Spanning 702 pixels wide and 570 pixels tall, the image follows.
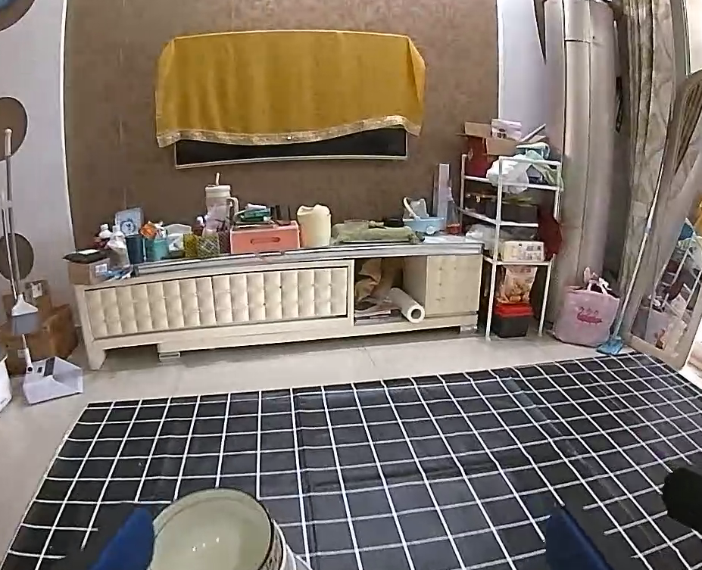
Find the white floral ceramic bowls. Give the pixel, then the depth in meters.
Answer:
(219,562), 0.266 meters

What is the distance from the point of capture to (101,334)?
1698mm

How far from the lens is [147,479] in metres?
0.50

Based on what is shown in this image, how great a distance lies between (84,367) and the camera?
171.7 cm

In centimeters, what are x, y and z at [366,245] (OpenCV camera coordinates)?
(6.4, -16.0, 188.3)

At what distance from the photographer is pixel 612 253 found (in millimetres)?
2108

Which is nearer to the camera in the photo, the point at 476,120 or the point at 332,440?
the point at 332,440

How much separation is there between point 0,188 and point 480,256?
2.26 metres

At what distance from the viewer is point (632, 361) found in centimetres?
84.0

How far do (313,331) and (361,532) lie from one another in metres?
1.48

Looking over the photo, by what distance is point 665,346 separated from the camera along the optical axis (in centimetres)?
208.1

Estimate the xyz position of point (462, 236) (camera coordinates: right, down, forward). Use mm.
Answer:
(514, -235, 2123)

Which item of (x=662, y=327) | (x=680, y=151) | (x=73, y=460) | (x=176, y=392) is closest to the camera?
(x=73, y=460)

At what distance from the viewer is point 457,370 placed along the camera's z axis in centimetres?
173.1

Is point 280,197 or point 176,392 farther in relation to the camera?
point 280,197

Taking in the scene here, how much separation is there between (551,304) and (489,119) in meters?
0.96

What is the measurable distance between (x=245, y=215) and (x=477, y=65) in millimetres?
1362

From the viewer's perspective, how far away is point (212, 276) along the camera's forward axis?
1.74 metres
